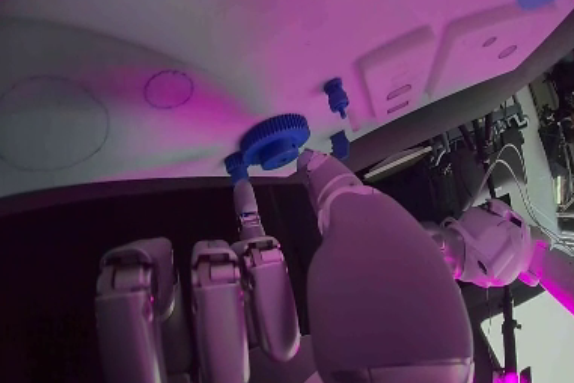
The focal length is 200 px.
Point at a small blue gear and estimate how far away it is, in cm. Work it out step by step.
Pixel: (276, 142)
Opposite edges: (242, 159), (308, 126)
Span in the image = sqrt((308 - 242)**2 + (159 - 126)**2) = 74 px
Actual span ~ 5.8 cm
Distance = focal length * actual span / span in the image = 200 * 5.8 / 74 = 15.7 cm
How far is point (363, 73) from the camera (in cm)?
11.4
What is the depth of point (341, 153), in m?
0.23
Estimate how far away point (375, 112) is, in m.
0.18
